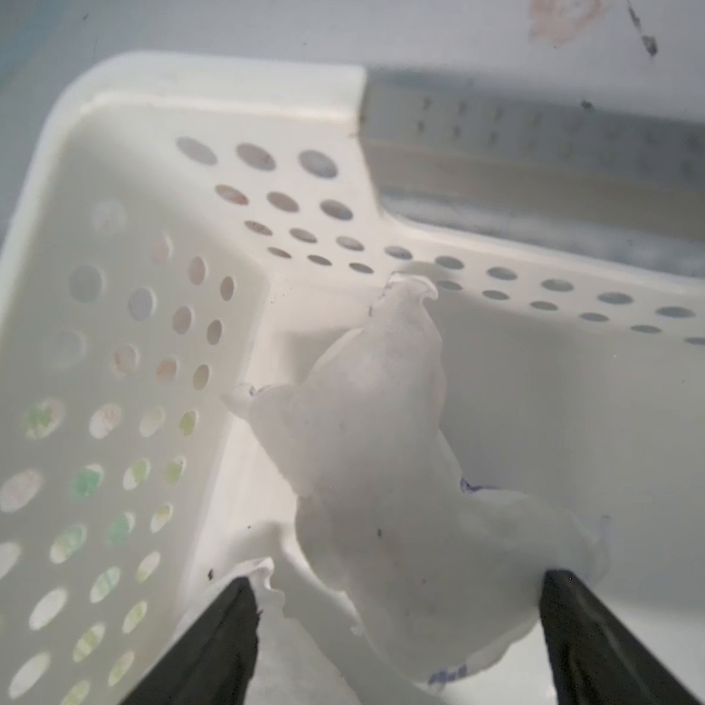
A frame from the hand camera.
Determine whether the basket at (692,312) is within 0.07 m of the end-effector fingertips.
no
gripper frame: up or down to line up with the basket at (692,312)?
up
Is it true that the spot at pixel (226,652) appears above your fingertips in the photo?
no
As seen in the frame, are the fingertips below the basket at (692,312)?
yes
